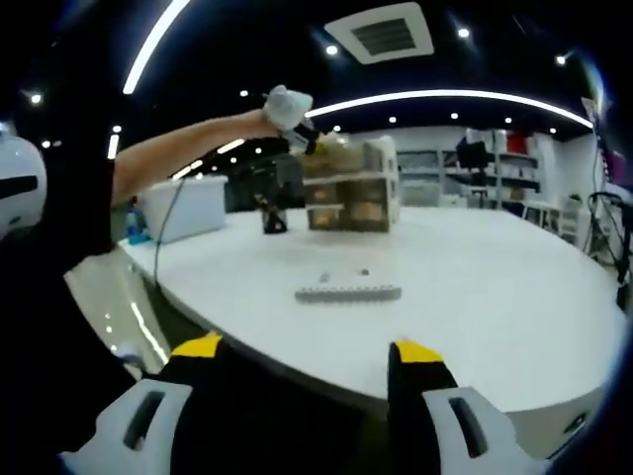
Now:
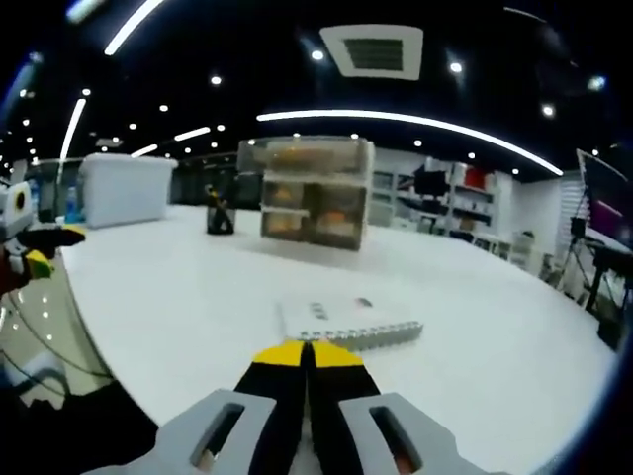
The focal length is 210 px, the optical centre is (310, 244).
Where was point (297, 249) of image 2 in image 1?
[336, 237]
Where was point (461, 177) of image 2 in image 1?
[503, 144]
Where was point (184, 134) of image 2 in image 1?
[225, 146]
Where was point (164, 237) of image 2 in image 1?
[228, 241]
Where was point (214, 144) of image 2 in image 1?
[258, 150]
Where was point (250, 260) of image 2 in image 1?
[298, 249]
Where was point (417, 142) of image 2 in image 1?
[454, 115]
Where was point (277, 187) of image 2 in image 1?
[314, 188]
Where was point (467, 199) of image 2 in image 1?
[513, 167]
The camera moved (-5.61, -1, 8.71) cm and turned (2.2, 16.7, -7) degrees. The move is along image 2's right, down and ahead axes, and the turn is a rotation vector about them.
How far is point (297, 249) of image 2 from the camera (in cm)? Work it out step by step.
In image 1: (336, 237)
Lens distortion: small
Without the rotation = (336, 237) rotated by (-2.2, -16.7, 7) degrees = (275, 245)
Parallax in x = 275 - 297 = -22 px
Pixels from centre = 275 - 310 = -35 px
Depth = (focal length * move right - pixels from centre * move ahead) / parallax = (210 * (-5.61) - (-35) * 8.71) / (-22) = (-1178.1 - (-304.85)) / (-22) = -873.25 / (-22) = 39.7 cm
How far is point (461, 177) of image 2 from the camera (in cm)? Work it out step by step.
In image 1: (503, 144)
Lens distortion: too large to triangulate
Depth by eye ~ 402.0 cm
